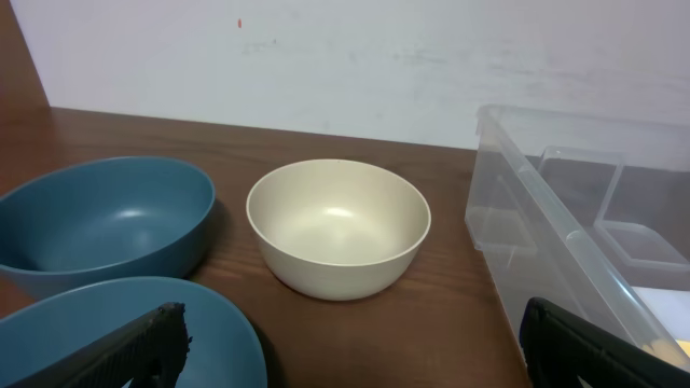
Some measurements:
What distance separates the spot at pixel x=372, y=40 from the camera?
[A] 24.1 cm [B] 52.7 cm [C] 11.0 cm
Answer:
B
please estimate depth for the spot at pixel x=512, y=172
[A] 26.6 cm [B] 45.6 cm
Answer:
A
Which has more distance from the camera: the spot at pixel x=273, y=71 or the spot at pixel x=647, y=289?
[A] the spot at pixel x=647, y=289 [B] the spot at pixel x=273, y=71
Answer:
B
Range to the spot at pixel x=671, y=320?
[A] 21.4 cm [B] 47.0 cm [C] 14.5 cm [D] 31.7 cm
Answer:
D
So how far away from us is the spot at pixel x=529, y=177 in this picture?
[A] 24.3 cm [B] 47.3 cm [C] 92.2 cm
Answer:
A
